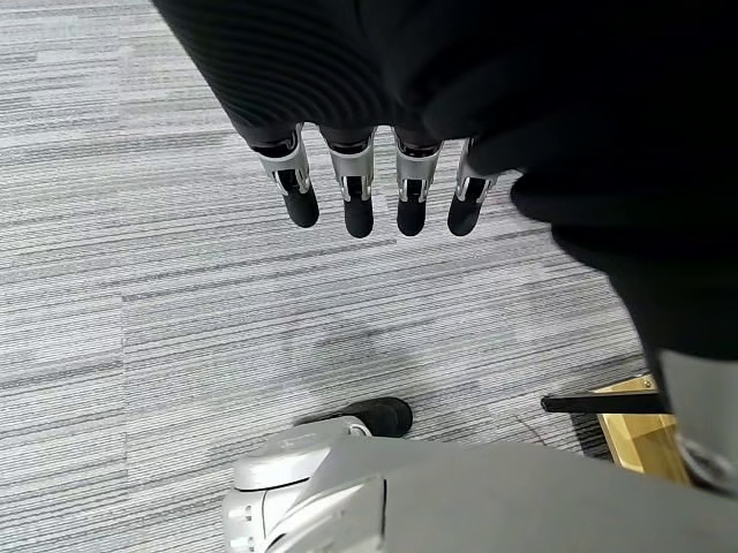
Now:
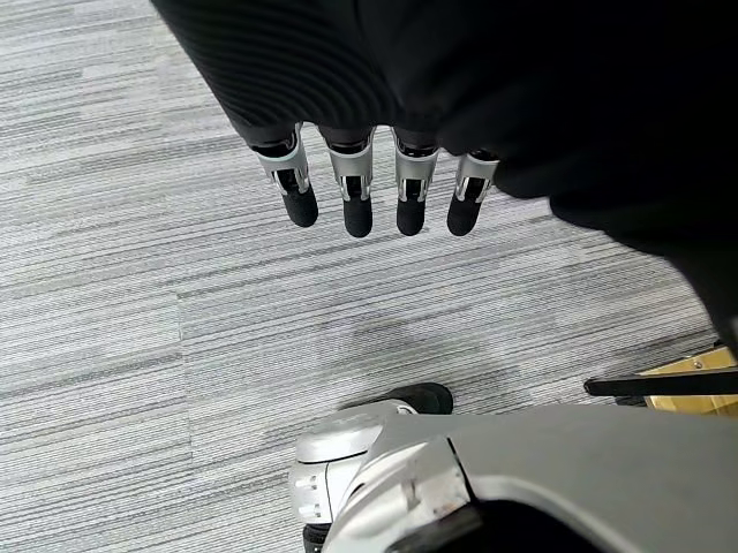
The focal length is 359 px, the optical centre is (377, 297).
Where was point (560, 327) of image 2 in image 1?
[520, 343]
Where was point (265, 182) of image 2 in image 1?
[228, 183]
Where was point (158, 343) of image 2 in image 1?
[97, 349]
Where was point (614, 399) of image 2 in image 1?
[568, 416]
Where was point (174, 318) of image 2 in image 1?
[117, 322]
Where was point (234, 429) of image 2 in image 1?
[176, 445]
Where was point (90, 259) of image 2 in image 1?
[27, 255]
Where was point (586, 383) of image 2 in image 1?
[543, 399]
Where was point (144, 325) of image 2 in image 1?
[83, 329]
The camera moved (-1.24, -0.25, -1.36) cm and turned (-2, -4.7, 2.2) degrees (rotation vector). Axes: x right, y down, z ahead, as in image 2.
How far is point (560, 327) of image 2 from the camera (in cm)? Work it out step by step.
Match in image 1: (520, 343)
Lens distortion: small
With the camera's turn undone = (520, 343) rotated by (2, 4.7, -2.2) degrees = (556, 326)
Parallax in x = 556 − 560 = -4 px, too small to triangulate
Estimated depth ≈ 59.9 cm
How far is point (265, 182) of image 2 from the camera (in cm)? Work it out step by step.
Match in image 1: (228, 183)
Lens distortion: small
With the camera's turn undone = (228, 183) rotated by (2, 4.7, -2.2) degrees = (256, 178)
Parallax in x = 256 − 265 = -9 px, too small to triangulate
Estimated depth ≈ 64.1 cm
